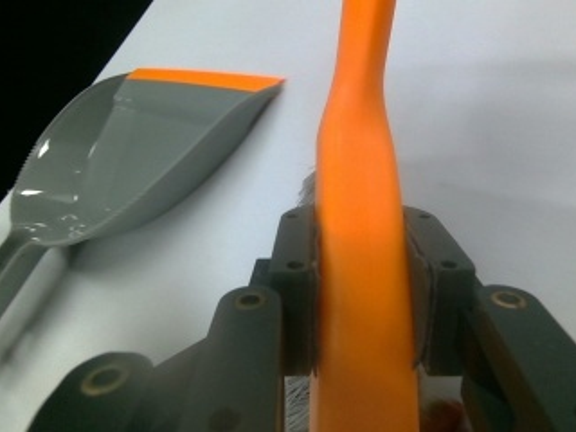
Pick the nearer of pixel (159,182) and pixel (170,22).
pixel (159,182)

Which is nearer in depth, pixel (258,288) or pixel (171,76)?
pixel (258,288)

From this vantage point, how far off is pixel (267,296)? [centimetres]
7.2 centimeters

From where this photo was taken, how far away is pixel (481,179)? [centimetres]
13.9 centimeters

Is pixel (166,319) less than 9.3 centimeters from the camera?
no

